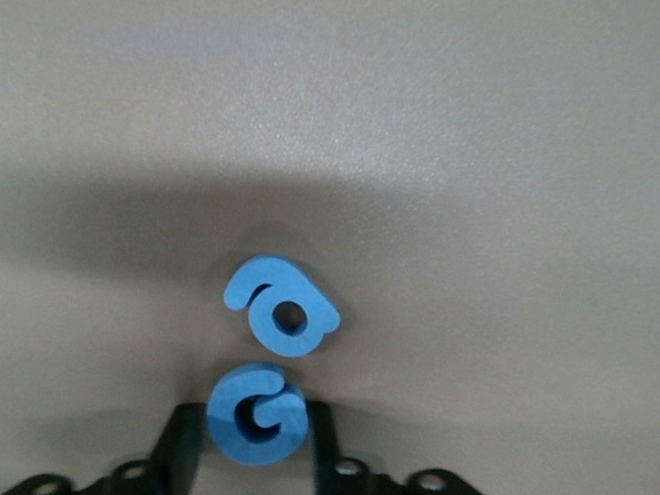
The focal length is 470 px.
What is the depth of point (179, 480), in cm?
13.1
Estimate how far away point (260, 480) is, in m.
0.160
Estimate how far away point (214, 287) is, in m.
0.150
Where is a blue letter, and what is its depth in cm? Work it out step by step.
Location: (260, 438)
Opposite edges: (223, 377), (289, 454)
Size in the image = √((289 − 223)² + (454 − 377)²) = 101 px
Real size ≈ 3.3 cm
Distance = focal length × real size ÷ size in the image = 470 × 3.3 ÷ 101 = 15.4 cm
